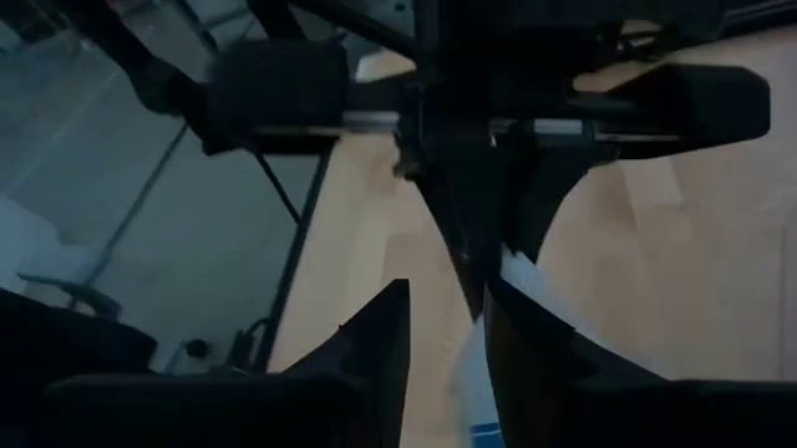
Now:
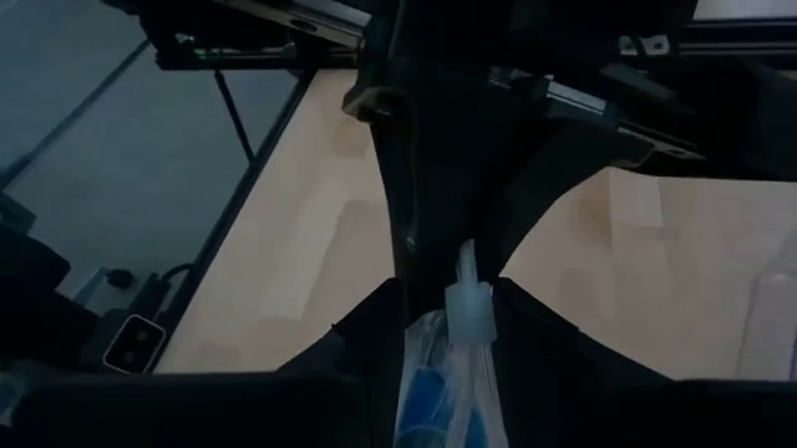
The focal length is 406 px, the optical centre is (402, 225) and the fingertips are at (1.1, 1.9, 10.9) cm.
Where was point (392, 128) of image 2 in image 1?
[431, 181]
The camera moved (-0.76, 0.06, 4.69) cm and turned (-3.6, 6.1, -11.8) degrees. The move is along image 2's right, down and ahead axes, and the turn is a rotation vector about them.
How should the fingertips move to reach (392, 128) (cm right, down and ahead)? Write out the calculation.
Match in image 1: (431, 181)
Lens distortion: small
Corrected for the turn = (431, 181) rotated by (3.6, -6.1, 11.8) degrees = (399, 158)
Shift in y = 158 - 128 = 30 px
Pixels from centre = 158 - 225 = -67 px
Depth = (focal length * move down - pixels from centre * move ahead) / shift = (406 * 0.06 - (-67) * 4.69) / 30 = (24.36 - (-314.23)) / 30 = 338.59 / 30 = 11.3 cm
Right of the camera = (x - centre x) * depth / focal length = (392 - 402) * 11.3 / 406 = -0.3 cm
Down from the camera = (y - centre y) * depth / focal length = (128 - 225) * 11.3 / 406 = -2.7 cm
Offset = (right, down, depth) - fingertips = (-0.3, -2.7, 11.3) - (1.1, 1.9, 10.9) = (-1.4, -4.6, 0.4) cm
Between the fingers? no
